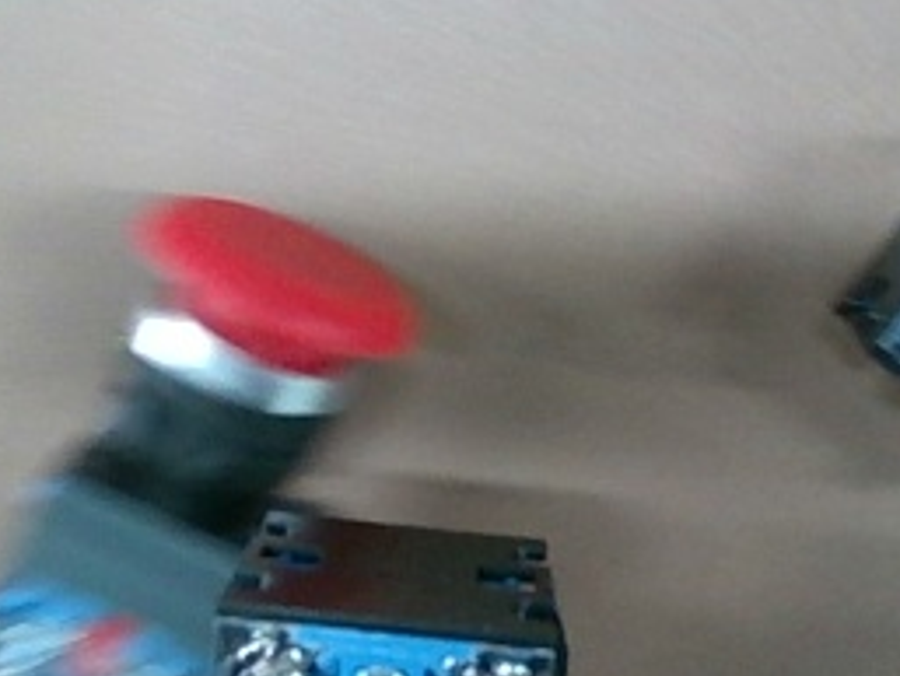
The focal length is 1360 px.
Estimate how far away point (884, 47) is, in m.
0.199
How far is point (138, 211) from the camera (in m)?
0.203
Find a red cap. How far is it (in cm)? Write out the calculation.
Position in the image: (302, 302)
Endpoints: (139, 221), (402, 352)
Apparent span = √((402 - 139)² + (352 - 221)²) = 294 px
Real span ≈ 3.9 cm
Depth = focal length × real span / apparent span = 1360 × 3.9 / 294 = 18.0 cm
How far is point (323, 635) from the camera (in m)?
0.135
